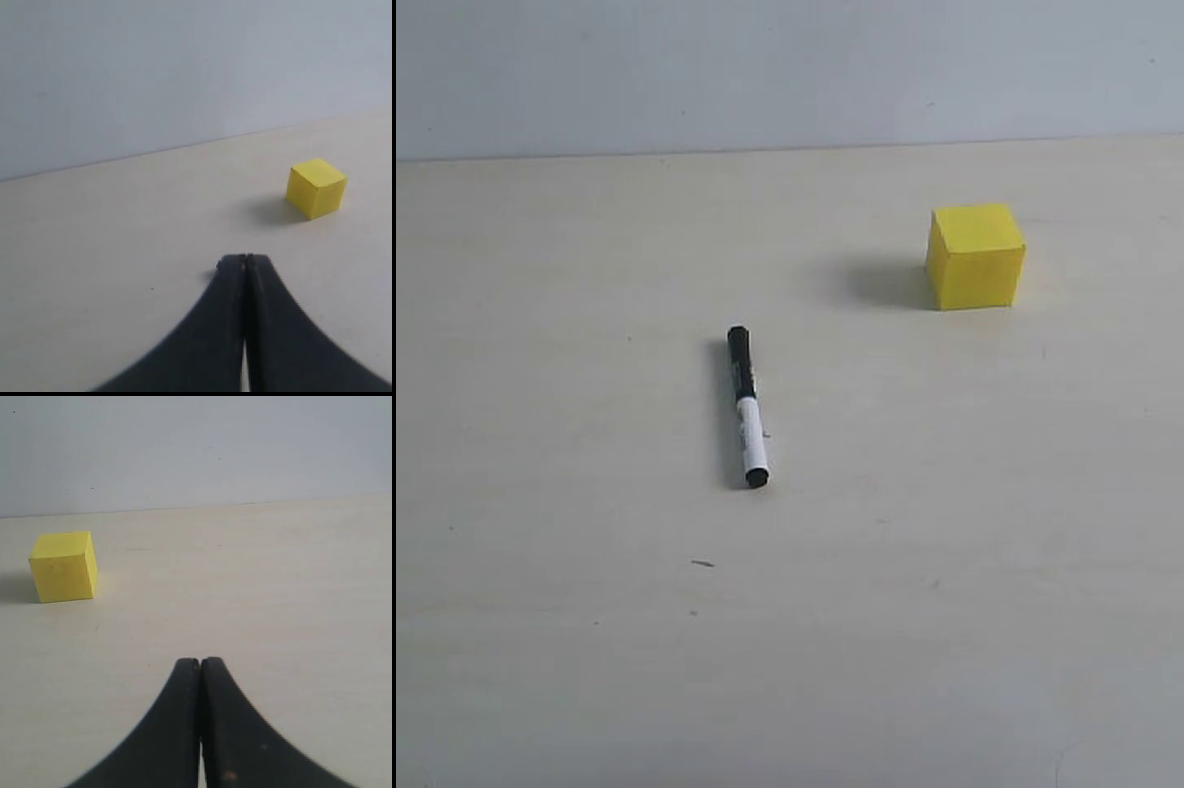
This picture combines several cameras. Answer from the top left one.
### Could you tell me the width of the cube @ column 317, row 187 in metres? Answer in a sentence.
The estimated width of the cube @ column 317, row 187 is 0.097 meters.

